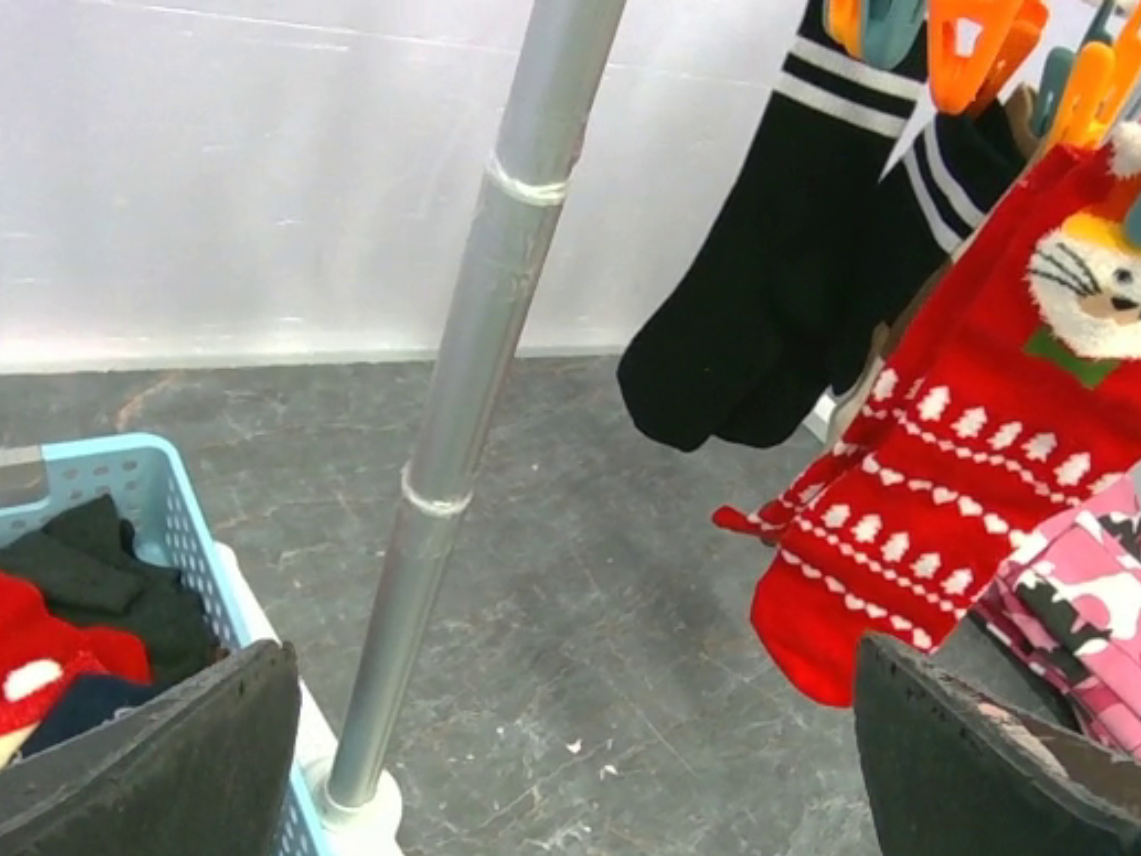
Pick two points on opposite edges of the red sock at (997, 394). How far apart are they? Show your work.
Physical size ≈ 7.5 cm
Opposite edges: (943, 347), (1098, 481)
Size in pixels = √((1098 - 943)² + (481 - 347)²) = 205 px
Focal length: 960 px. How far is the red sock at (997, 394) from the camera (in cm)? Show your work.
Distance from the camera = focal length · physical size / size in pixels = 960 · 7.5 / 205 = 35.1 cm
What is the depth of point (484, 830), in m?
0.52
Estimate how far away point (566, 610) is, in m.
0.64
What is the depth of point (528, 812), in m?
0.54
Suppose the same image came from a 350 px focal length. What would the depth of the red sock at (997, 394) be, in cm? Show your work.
Distance from the camera = focal length · physical size / size in pixels = 350 · 7.5 / 205 = 12.8 cm
